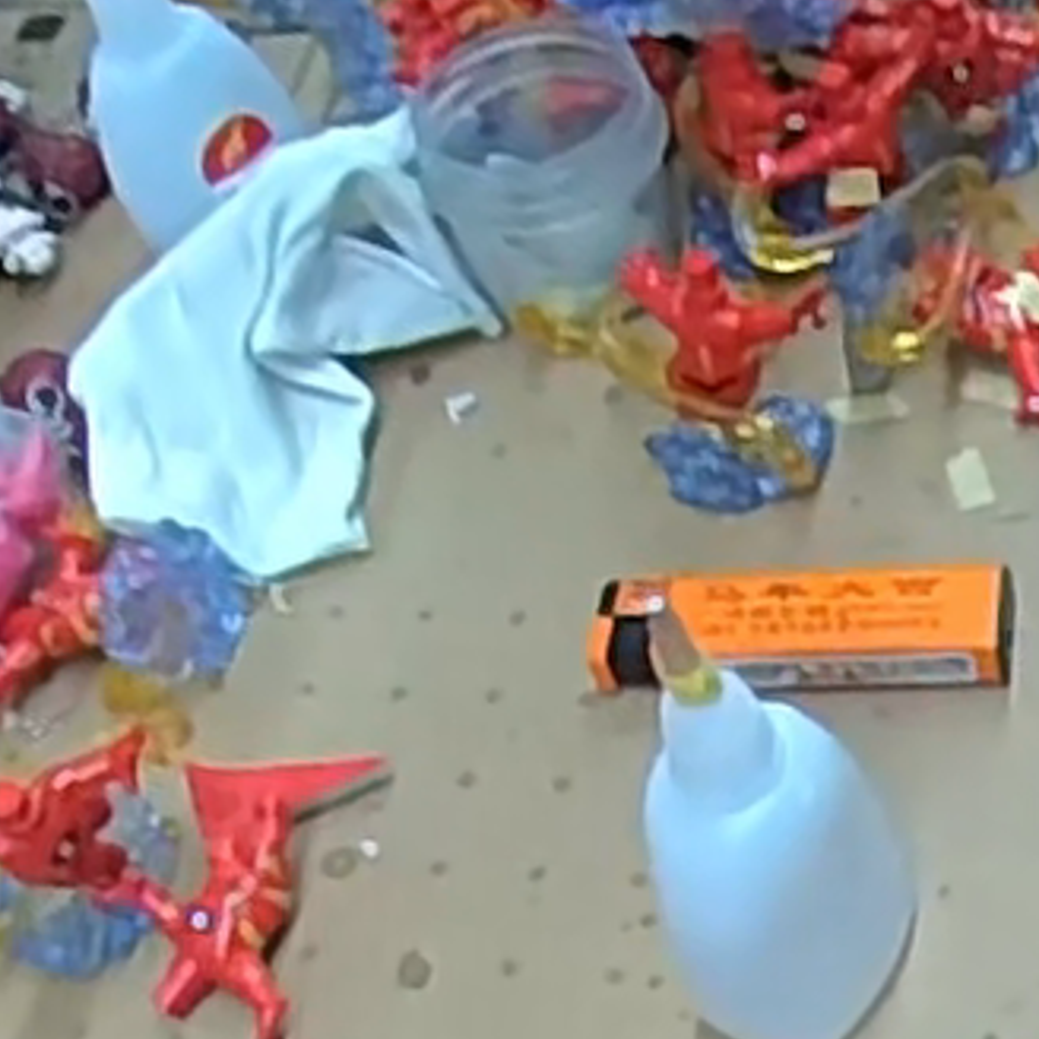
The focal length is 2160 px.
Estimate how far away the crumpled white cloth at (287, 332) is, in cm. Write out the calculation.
Edge pixels: (426, 196), (102, 519)
Actual size: about 10.0 cm
Size in pixels = sqrt((426 - 102)^2 + (519 - 196)^2) = 457 px
Depth = focal length * actual size / size in pixels = 2160 * 10.0 / 457 = 47.3 cm
